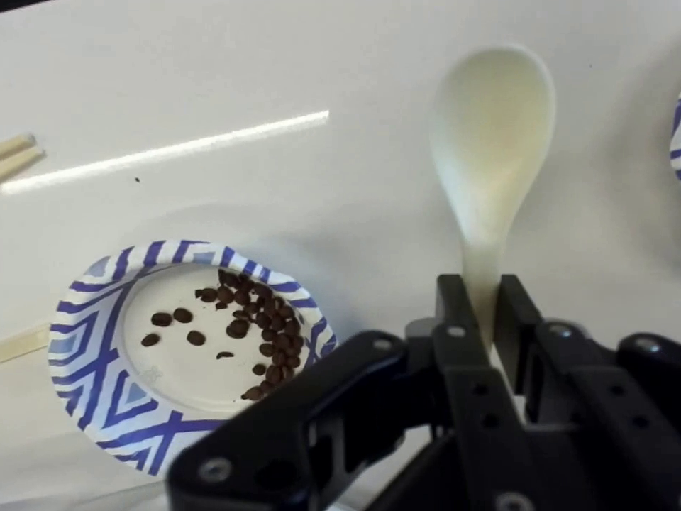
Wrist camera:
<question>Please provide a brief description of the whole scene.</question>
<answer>A black gripper holds a pale spoon above a white, glossy surface. To the left is a round dish with a blue and white patterned rim containing a number of small dark brown pieces that resemble coffee beans. Pale sticks are partly visible at the left edge, and part of another patterned item appears at the right edge.</answer>
<question>Could you estimate how far the glossy pale-cream spoon near 499,121 is from the camera (centimetres)? Number only.</question>
<answer>15.0</answer>
<question>Where along the depth axis is the point at 270,218, counting from the camera (centimetres)? Number only.</question>
<answer>27.4</answer>
<question>Which is nearest the camera out of the point at 291,25 and the point at 506,114?</question>
<answer>point at 506,114</answer>
<question>Estimate how far from the lens the point at 361,290 is. Measure in centimetres. Number only.</question>
<answer>28.9</answer>
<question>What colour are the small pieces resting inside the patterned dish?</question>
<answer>Dark brown</answer>
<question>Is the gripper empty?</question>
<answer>No, the gripper is holding a spoon.</answer>
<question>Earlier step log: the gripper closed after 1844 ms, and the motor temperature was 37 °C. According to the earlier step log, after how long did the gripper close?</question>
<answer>The gripper closed after 1844 ms.</answer>
